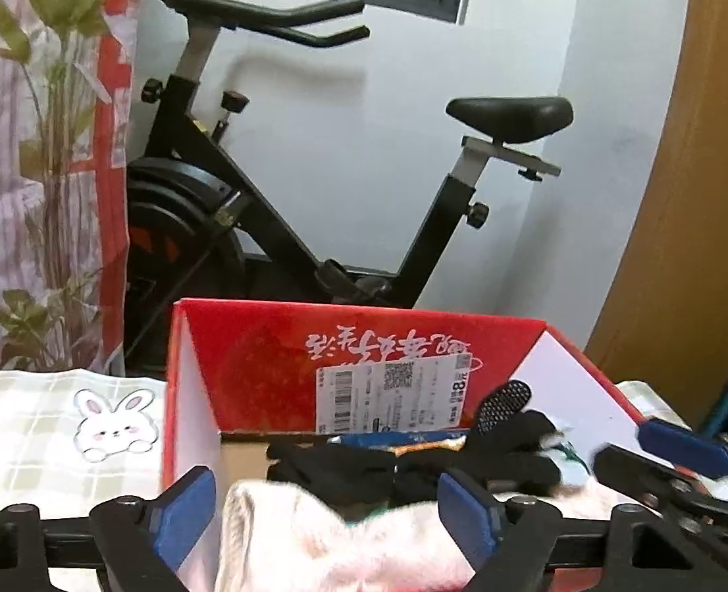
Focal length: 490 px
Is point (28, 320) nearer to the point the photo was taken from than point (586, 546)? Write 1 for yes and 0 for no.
0
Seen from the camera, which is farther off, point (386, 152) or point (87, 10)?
Point (386, 152).
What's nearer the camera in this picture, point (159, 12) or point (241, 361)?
Point (241, 361).
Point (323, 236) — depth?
Approx. 130.1 cm.
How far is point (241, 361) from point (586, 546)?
Approx. 29.7 cm.
